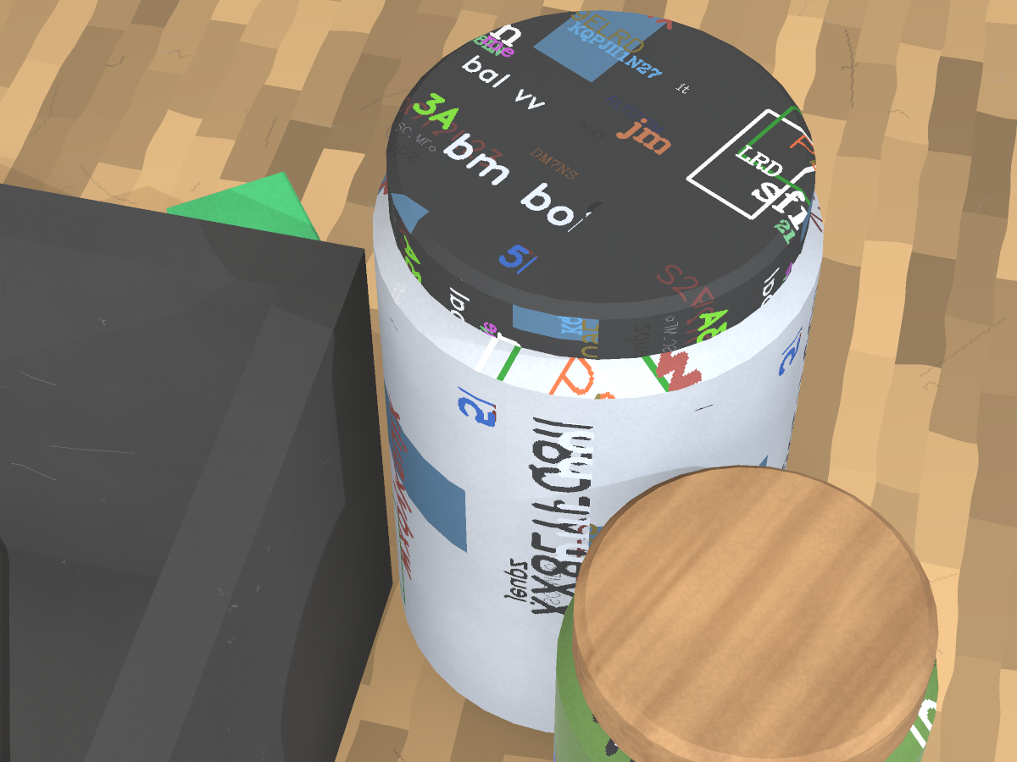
- Check if point [831, 500] is closer to camera than point [998, 93].
- yes
- From the jar at [577, 313], how far is point [998, 93]?
- about 0.286 m
- i need the depth for the jar at [577, 313]
- about 0.363 m
- What is the direct line distance between point [6, 263] and point [988, 527]?
- about 0.245 m
- camera to point [609, 512] longer than camera to point [32, 174]?
- no
- Compare point [6, 263] with point [988, 527]: which one is closer to the camera?
- point [6, 263]
- Tell me the distance between the camera and point [26, 387].
- about 0.451 m
